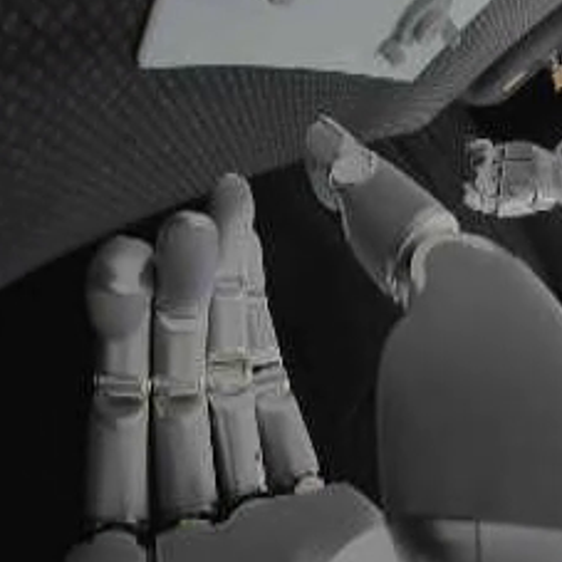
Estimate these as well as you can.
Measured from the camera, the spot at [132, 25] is 0.124 meters away.
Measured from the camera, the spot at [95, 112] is 0.149 meters away.
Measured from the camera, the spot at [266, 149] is 0.335 meters away.
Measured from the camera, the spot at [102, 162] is 0.184 meters away.
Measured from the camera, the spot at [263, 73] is 0.220 meters away.
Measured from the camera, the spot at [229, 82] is 0.207 meters away.
